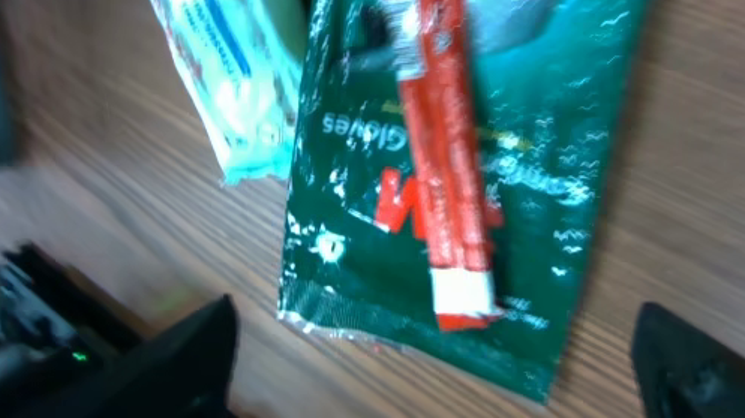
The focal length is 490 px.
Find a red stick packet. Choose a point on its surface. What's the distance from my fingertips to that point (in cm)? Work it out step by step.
Where the fingertips would meet: pixel (433, 325), depth ≈ 9.5 cm
Red stick packet: pixel (424, 5), depth ≈ 18.6 cm
Forward = object depth - fingertip depth = 18.6 - 9.5 = 9.1 cm
Right of the fingertips ≈ -0.4 cm
Down from the fingertips ≈ -8.9 cm
Distance = √(forward² + right² + down²) = √(9.1² + (-0.4)² + (-8.9)²) = 12.7 cm
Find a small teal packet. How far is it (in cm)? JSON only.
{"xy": [227, 6], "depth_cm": 21.4}
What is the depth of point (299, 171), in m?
0.228
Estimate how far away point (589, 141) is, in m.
0.178
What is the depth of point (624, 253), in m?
0.198
